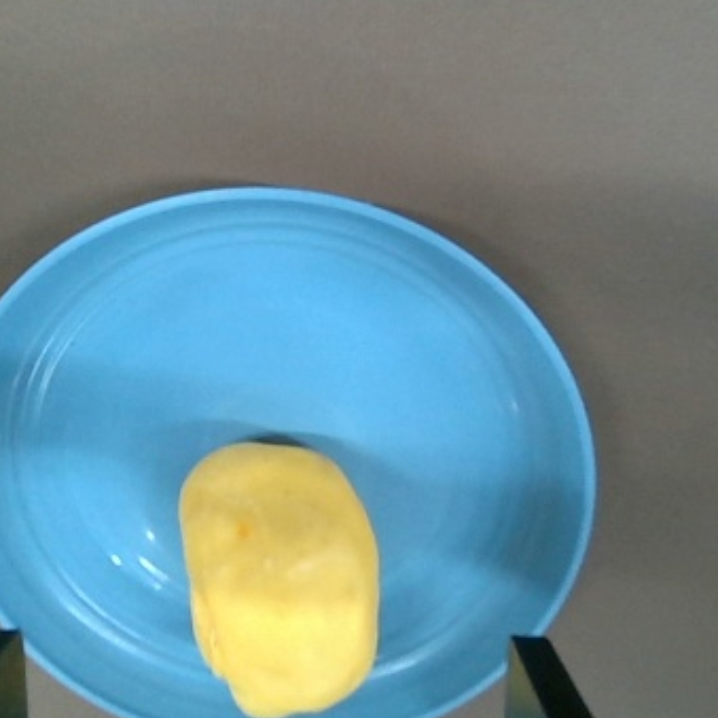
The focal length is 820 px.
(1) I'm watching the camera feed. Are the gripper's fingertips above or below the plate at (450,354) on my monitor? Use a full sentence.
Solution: In the picture, the gripper's fingertips are below the plate at (450,354).
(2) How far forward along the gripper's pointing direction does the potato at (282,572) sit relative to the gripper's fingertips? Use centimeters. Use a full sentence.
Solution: In the gripper's forward direction, the gap from the tips to the potato at (282,572) measures 6.9 centimeters.
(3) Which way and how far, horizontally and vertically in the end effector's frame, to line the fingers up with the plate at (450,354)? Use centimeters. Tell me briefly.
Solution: Move 4.8 centimeters right and 5.0 centimeters up.
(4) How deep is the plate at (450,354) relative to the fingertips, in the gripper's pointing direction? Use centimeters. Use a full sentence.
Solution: To be level with the plate at (450,354), the gripper must still advance 8.7 centimeters.
